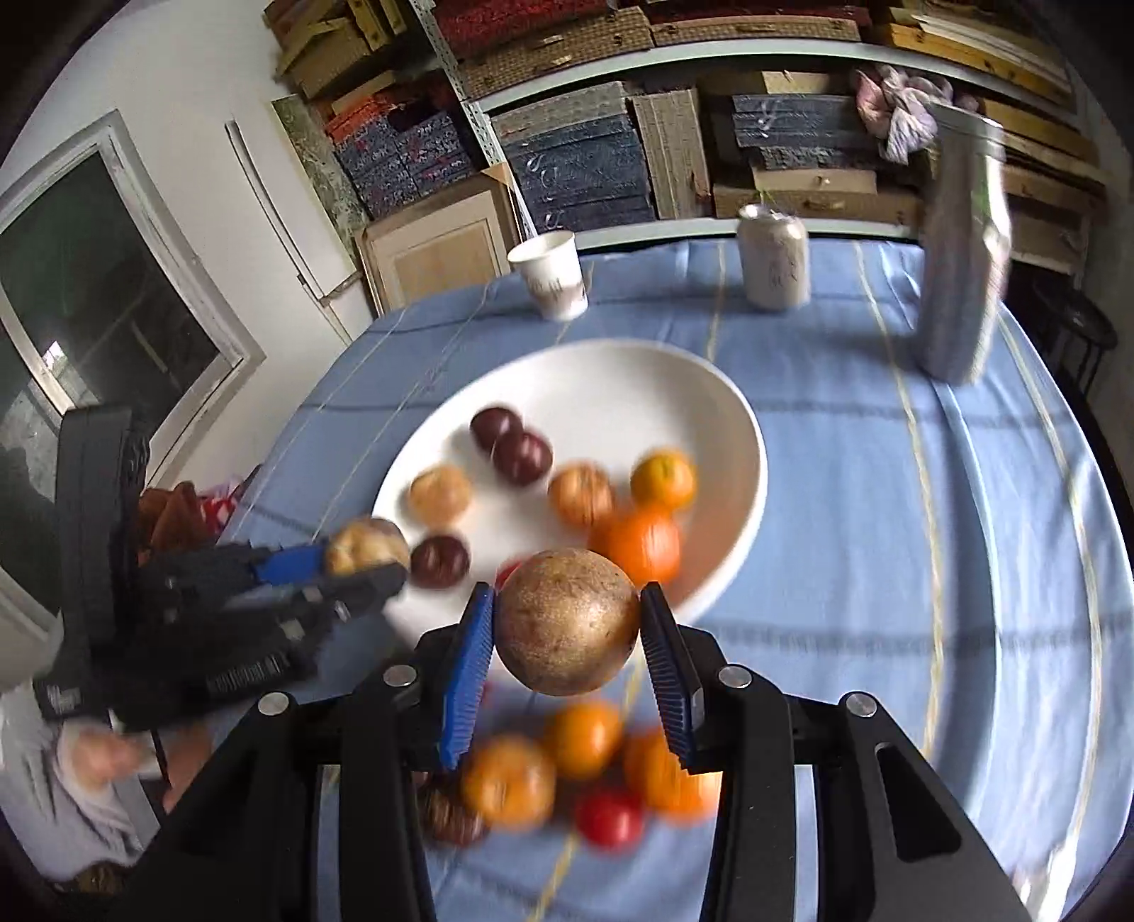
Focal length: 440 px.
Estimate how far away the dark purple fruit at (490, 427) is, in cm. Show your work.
Real size ≈ 3.4 cm
Opposite edges: (474, 440), (512, 410)
Size in the image = sqrt((512 - 474)^2 + (440 - 410)^2) = 48 px
Distance = focal length * real size / size in the image = 440 * 3.4 / 48 = 31.2 cm
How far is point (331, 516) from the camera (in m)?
0.363
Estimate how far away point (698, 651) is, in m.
0.083
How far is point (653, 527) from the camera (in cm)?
19.9
